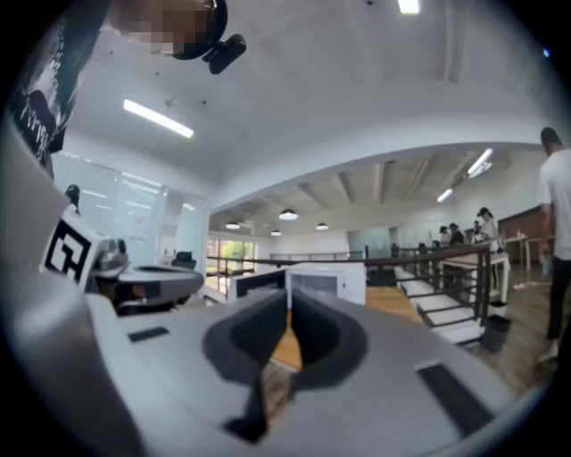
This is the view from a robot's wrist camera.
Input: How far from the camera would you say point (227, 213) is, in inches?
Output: 220.7 inches.
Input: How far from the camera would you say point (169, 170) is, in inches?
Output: 88.1 inches.
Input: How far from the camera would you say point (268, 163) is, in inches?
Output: 86.6 inches.
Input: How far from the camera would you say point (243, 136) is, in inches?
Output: 107.7 inches.
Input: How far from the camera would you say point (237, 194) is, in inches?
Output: 100.2 inches.
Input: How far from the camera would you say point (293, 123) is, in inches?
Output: 80.9 inches.
